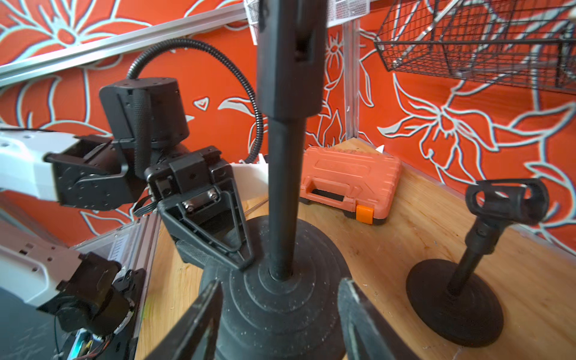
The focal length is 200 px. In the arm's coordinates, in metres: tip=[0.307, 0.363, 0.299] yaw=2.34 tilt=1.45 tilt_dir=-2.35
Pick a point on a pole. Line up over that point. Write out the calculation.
Pole: at (285, 187)
Spot straight below the gripper: (295, 328)
Gap right in the picture ≈ 0.008 m, ignoring height (the point only appears left of the landing spot because of the viewpoint)
Gap up in the picture ≈ 0.020 m
Picture right, in the arm's axes = (cos(yaw), sin(yaw)) = (cos(2.34), sin(2.34)) = (-0.696, 0.718)
Picture up, in the arm's axes = (-sin(yaw), cos(yaw)) = (-0.718, -0.696)
Move = gap right × picture right + gap up × picture up = 0.008 × (-0.696, 0.718) + 0.020 × (-0.718, -0.696) = (-0.020, -0.008) m
Target = tip + move = (0.307, 0.363) + (-0.020, -0.008) = (0.287, 0.355) m
Length of the move = √((-0.020)² + (-0.008)²) = 0.022 m
Lined up already (within 0.02 m)? 0.022 ≥ 0.02, so no
